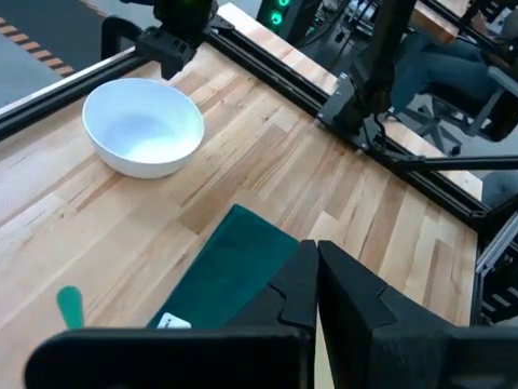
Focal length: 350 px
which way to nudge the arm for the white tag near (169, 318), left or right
Left.
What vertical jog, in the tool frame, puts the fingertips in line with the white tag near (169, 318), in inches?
Down: 8.3 inches.
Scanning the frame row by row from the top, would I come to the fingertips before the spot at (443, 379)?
Yes.
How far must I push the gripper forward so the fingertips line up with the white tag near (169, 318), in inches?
9.1 inches.
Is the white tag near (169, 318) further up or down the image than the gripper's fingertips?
Down.
